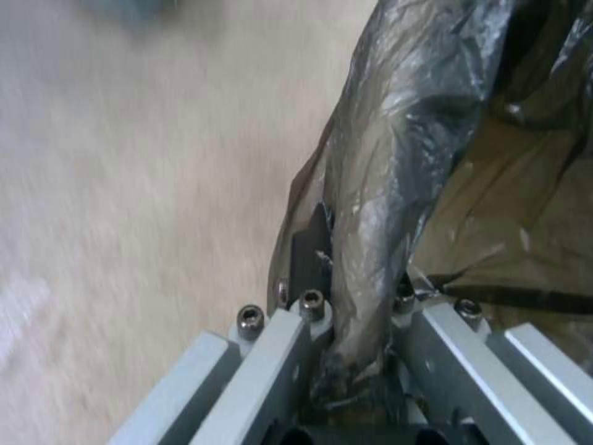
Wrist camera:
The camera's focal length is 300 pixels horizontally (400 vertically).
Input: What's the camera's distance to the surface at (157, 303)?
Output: 35.0 centimeters
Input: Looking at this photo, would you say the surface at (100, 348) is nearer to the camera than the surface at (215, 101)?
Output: yes
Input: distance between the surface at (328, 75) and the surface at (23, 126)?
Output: 44.4 centimeters
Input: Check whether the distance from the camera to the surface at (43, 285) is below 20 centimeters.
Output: no
